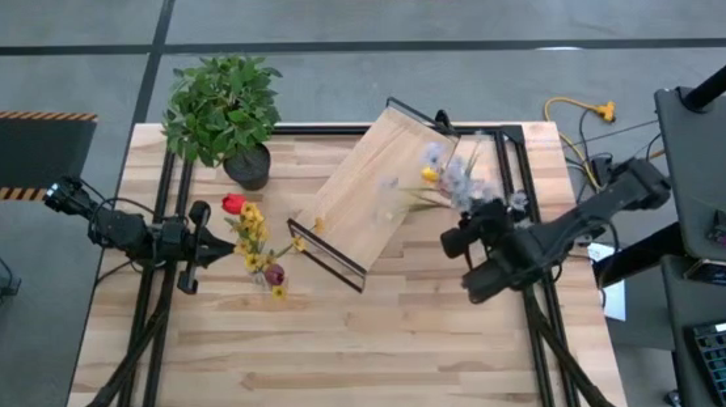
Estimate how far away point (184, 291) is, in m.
0.787
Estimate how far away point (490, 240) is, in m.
0.744
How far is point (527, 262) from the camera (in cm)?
63.9
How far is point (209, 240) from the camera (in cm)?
83.4
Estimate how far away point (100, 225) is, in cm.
85.8
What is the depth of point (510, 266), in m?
0.687
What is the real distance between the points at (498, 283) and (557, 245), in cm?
11.6
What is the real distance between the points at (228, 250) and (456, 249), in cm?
44.5
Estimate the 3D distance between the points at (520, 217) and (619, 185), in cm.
18.6
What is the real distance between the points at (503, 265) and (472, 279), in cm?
5.8
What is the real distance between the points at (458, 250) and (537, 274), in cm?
17.5
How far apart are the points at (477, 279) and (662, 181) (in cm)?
34.4
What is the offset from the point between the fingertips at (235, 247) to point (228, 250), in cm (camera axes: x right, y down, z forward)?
-1.2, 0.4, -0.6
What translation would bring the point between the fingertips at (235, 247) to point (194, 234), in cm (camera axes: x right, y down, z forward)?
-8.3, -2.6, 0.3
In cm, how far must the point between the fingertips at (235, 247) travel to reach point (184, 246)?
9.8
